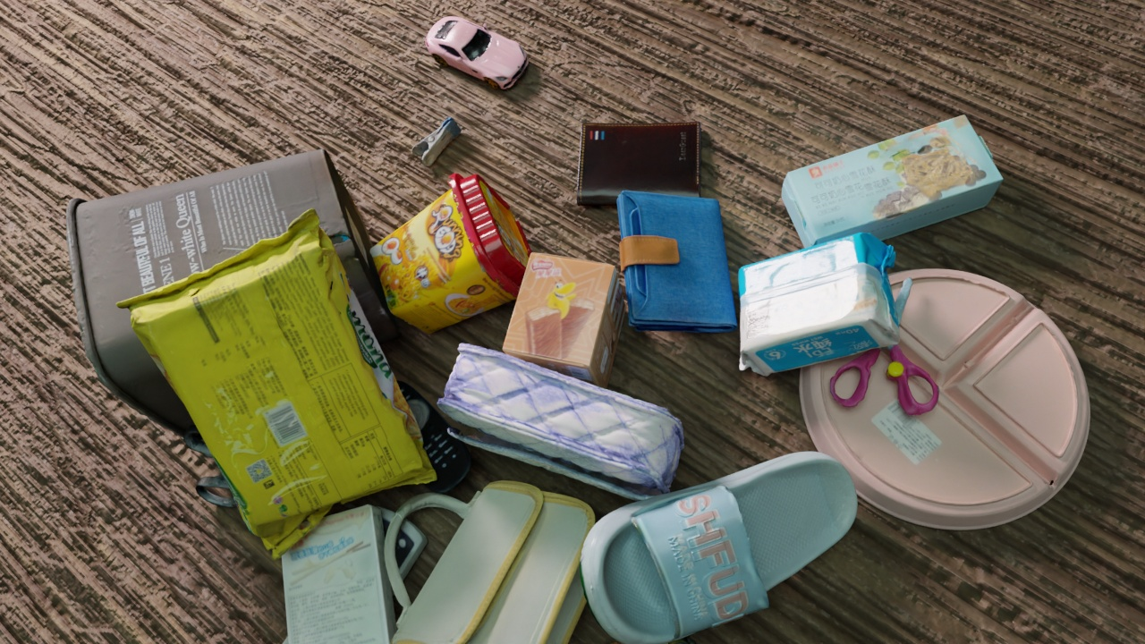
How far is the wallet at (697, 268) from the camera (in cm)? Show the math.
Edges: (677, 195), (677, 330)
True size ≈ 12.3 cm
Apparent size = 330 − 195 = 135 px
Focal length ≈ 820 px
Depth = focal length × true size ÷ apparent size = 820 × 12.3 ÷ 135 = 74.7 cm
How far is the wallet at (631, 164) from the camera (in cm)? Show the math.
Edges: (579, 164), (699, 164)
True size ≈ 12.0 cm
Apparent size = 699 − 579 = 120 px
Depth = focal length × true size ÷ apparent size = 820 × 12.0 ÷ 120 = 82.0 cm
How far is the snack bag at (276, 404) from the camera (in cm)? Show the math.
Edges: (177, 280), (305, 537)
True size ≈ 22.3 cm
Apparent size = √((305 − 177)² + (537 − 280)²) = 287 px
Depth = focal length × true size ÷ apparent size = 820 × 22.3 ÷ 287 = 63.7 cm
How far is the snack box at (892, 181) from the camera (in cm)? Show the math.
Edges: (791, 221), (992, 156)
True size ≈ 19.2 cm
Apparent size = √((992 − 791)² + (221 − 156)²) = 211 px
Depth = focal length × true size ÷ apparent size = 820 × 19.2 ÷ 211 = 74.6 cm
